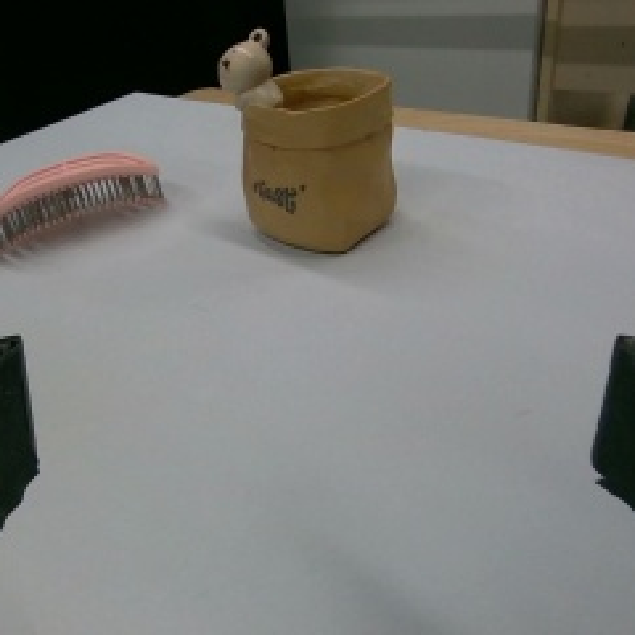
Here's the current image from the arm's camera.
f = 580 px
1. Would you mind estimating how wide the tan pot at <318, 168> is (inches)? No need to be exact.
3in
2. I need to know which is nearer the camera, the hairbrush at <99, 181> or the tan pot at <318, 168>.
The tan pot
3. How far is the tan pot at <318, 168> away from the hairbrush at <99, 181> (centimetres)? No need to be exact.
19cm
